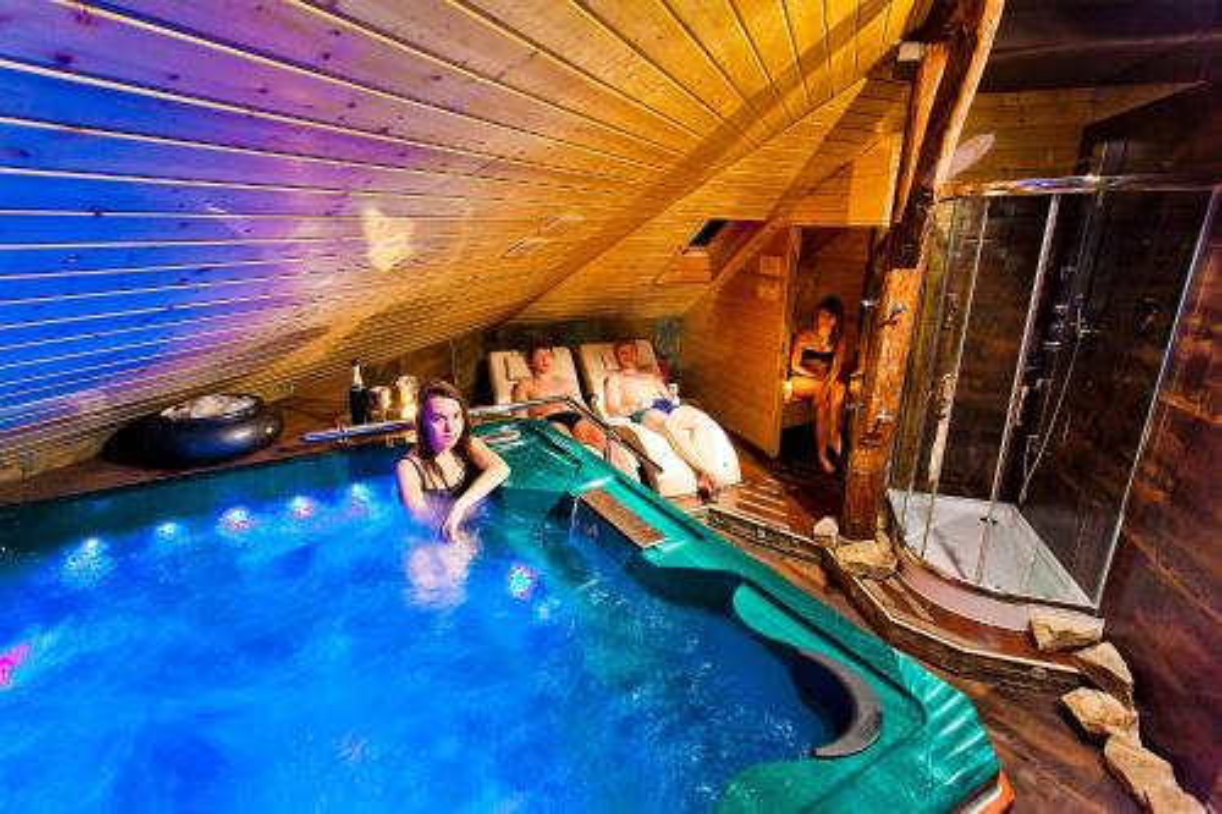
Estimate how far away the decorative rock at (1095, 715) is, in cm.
265.2
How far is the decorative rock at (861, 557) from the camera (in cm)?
367.6
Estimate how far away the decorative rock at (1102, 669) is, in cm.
280.2
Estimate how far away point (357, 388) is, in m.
3.553
